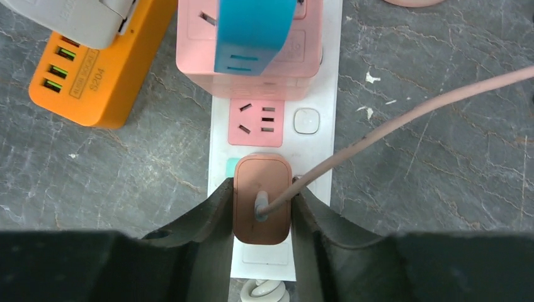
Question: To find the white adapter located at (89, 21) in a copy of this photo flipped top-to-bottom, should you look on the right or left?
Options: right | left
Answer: left

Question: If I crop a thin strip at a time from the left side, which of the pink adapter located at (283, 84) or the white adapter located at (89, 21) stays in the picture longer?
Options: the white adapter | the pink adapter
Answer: the pink adapter

